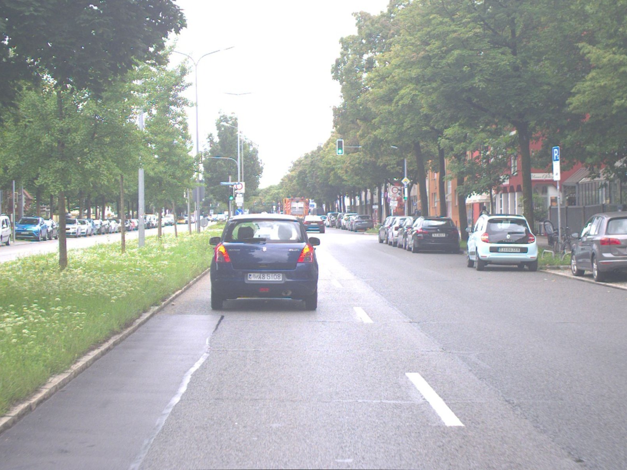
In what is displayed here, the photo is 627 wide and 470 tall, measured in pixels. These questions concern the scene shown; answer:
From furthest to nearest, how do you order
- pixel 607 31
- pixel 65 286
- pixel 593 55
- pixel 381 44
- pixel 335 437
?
pixel 381 44, pixel 593 55, pixel 607 31, pixel 65 286, pixel 335 437

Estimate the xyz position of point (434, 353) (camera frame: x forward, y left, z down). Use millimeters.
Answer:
(14472, -1302, 1268)

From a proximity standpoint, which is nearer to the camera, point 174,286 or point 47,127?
point 174,286

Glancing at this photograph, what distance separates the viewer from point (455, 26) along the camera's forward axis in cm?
4252

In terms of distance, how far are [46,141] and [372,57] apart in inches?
1861

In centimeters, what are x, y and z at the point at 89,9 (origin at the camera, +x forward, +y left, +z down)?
(1786, 299, -299)

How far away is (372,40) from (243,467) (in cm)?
6653

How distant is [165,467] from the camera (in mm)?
7864

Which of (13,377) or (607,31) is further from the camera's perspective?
(607,31)

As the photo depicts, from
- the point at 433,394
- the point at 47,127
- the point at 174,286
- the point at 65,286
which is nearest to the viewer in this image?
the point at 433,394

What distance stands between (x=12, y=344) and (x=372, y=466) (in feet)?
16.2

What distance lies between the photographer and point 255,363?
13.4 m

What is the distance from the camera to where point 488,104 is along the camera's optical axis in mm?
44450

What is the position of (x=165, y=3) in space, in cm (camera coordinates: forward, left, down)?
(1855, 205, -319)

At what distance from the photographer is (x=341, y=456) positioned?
8.30m

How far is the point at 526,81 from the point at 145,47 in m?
25.9

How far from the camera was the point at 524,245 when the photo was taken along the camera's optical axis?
36.0 m

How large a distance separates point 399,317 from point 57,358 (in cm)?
846

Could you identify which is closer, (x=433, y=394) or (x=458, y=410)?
(x=458, y=410)

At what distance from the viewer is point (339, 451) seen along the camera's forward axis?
8.59m

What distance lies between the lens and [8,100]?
1950 centimetres

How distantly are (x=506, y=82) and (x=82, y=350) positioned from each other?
32.7 m

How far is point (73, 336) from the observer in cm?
1307
